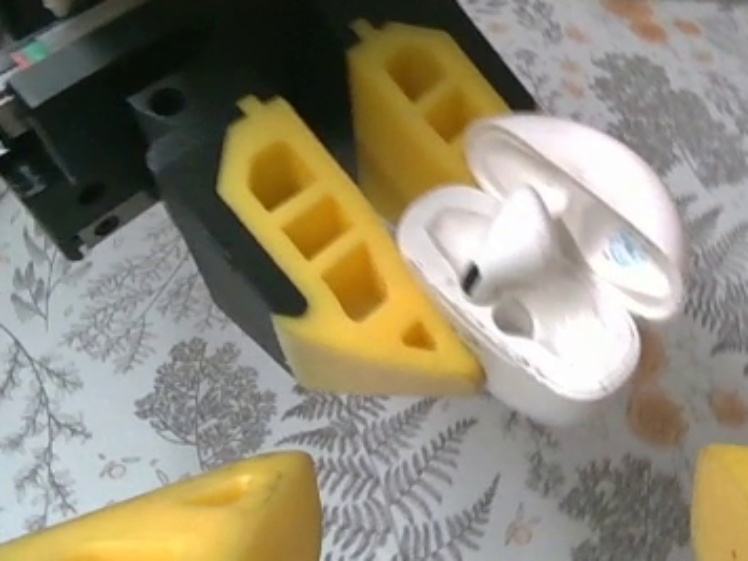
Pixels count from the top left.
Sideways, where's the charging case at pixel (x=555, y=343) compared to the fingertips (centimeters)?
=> Right 0.9 centimeters
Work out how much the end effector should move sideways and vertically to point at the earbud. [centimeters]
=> Right 0.3 centimeters, up 0.5 centimeters
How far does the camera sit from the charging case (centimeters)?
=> 13.7 centimeters
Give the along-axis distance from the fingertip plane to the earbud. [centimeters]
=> 4.6 centimeters
